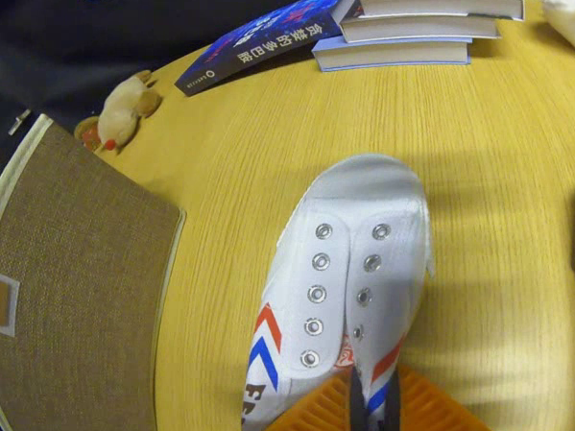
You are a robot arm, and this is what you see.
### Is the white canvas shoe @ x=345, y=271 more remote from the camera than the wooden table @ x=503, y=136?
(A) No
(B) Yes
A

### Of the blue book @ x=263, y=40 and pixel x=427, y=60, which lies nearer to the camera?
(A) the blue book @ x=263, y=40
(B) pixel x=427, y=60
B

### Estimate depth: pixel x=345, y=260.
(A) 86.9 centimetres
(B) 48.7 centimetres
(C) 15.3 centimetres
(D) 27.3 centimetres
C

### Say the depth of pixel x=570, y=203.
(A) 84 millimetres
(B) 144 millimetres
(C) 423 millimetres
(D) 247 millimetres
B

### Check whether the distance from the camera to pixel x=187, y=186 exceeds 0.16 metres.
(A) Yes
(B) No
A

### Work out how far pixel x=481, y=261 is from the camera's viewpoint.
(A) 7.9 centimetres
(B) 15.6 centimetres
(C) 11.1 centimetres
B

